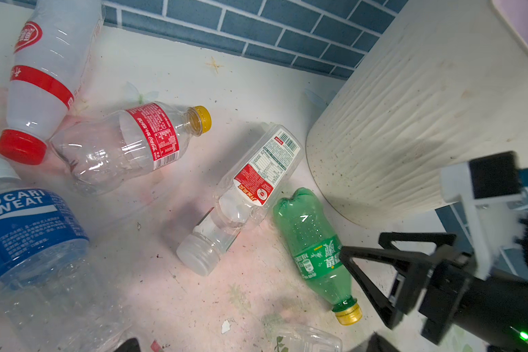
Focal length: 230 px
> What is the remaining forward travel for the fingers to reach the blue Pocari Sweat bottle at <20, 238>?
around 0.066 meters
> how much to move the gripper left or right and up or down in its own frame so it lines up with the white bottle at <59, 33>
left: 0.194 meters, up: 0.132 meters
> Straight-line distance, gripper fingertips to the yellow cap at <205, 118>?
around 0.247 meters
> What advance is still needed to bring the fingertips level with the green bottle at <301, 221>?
around 0.188 meters
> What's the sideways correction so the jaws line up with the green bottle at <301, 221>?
right: 0.059 meters
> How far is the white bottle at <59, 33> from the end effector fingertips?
around 0.321 meters
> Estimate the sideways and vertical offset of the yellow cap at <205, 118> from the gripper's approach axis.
left: 0.059 meters, up: 0.054 meters
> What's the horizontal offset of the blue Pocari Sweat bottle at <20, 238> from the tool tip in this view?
left: 0.155 meters
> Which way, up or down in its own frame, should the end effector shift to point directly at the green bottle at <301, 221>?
down
